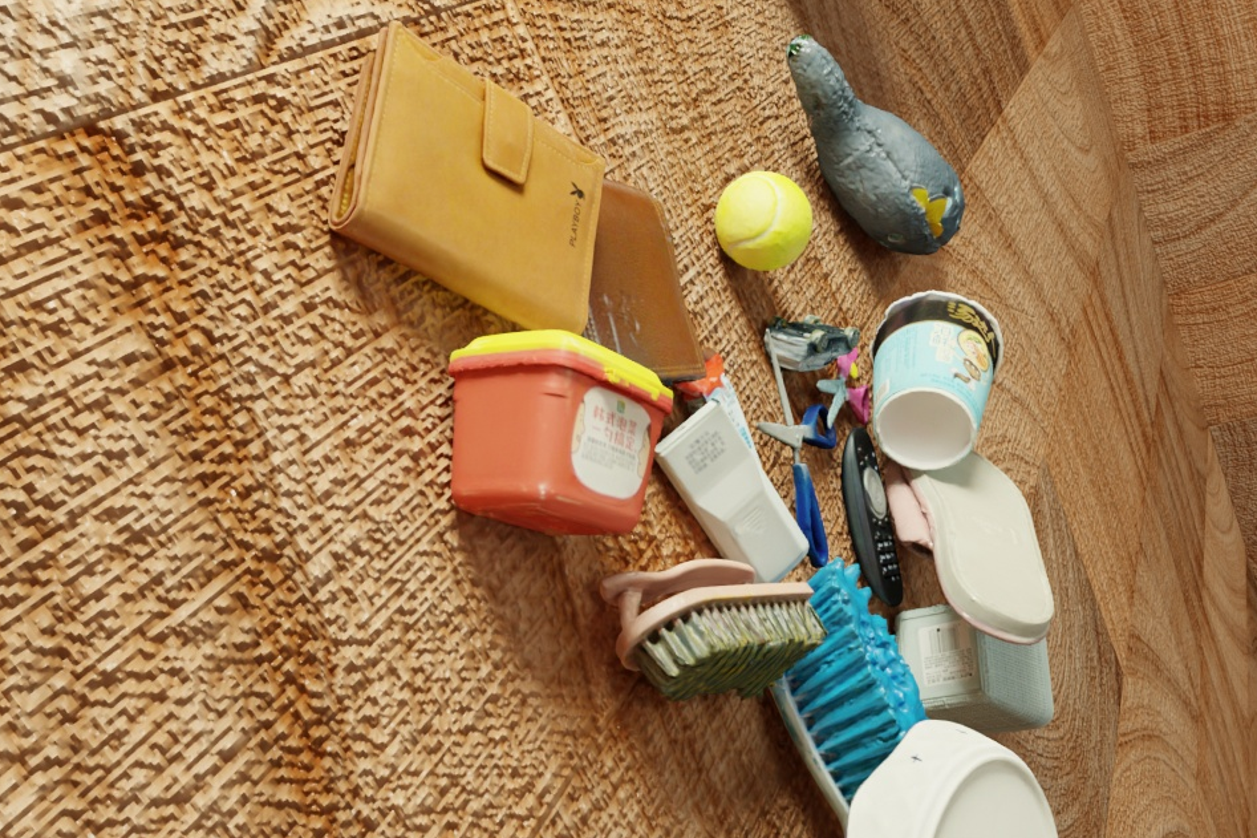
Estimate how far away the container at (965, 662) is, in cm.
94.8
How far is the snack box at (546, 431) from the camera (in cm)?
55.5
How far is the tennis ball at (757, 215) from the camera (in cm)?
81.3
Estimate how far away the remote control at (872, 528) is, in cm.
91.1
